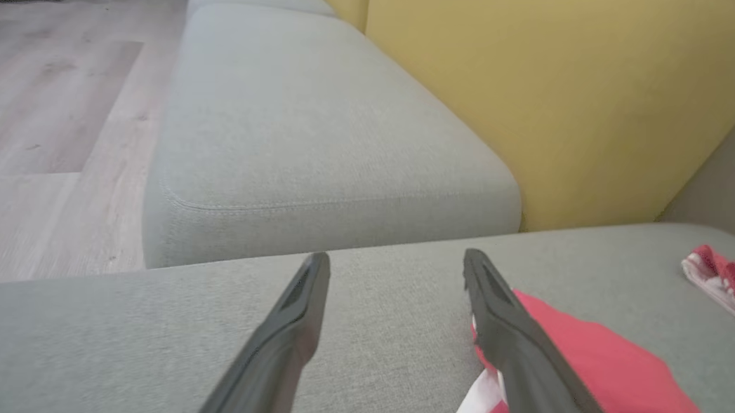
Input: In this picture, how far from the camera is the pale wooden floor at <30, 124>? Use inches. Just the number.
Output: 42.3
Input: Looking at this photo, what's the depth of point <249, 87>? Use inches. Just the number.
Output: 23.9
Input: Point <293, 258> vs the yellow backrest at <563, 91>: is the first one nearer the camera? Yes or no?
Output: Yes
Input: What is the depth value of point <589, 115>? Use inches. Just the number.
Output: 19.6
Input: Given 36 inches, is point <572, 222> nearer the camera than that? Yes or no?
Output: Yes
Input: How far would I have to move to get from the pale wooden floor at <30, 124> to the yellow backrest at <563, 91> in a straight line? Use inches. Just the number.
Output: 56.2
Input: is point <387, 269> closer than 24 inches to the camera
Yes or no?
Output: Yes
